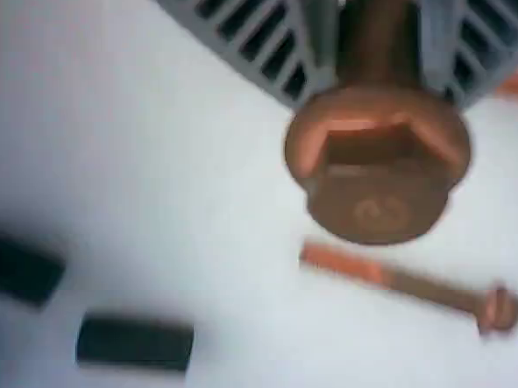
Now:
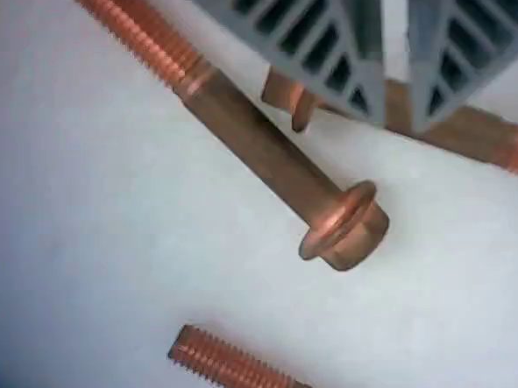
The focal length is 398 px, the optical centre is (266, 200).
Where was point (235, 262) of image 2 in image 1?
[227, 282]
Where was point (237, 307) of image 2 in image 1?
[234, 311]
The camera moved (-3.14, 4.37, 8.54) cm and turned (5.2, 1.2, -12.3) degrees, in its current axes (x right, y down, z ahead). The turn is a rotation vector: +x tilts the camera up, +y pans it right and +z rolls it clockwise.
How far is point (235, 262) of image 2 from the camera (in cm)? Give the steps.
In image 1: (227, 282)
Lens distortion: small
With the camera's turn undone = (227, 282) rotated by (-5.2, -1.2, 12.3) degrees = (197, 309)
Shift in y = 309 - 262 = 47 px
Pixels from centre = 309 - 200 = 109 px
Depth = (focal length · move down - pixels from centre · move ahead) / shift = (398 · 4.37 - 109 · 8.54) / 47 = (1739.26 - 930.86) / 47 = 808.4 / 47 = 17.2 cm
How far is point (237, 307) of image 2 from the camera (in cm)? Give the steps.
In image 1: (234, 311)
Lens distortion: small
With the camera's turn undone = (234, 311) rotated by (-5.2, -1.2, 12.3) degrees = (197, 340)
Shift in x = 197 - 237 = -40 px
Pixels from centre = 197 - 266 = -69 px
Depth = (focal length · move right - pixels from centre · move ahead) / shift = (398 · (-3.14) - (-69) · 8.54) / (-40) = (-1249.72 - (-589.26)) / (-40) = -660.46 / (-40) = 16.5 cm
